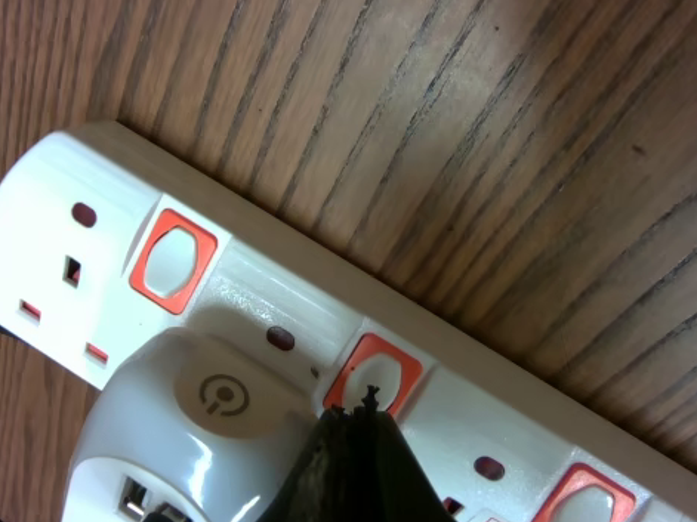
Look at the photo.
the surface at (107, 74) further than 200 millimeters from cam nope
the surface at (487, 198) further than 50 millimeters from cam yep
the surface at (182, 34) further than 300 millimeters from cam nope
